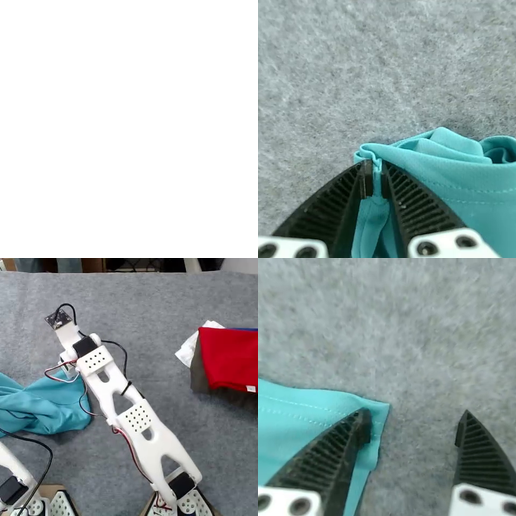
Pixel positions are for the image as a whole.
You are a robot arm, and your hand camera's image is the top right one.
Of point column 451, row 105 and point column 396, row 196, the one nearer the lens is point column 396, row 196.
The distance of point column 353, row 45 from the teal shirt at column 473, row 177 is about 8.4 centimetres.
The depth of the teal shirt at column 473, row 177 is 11.4 centimetres.
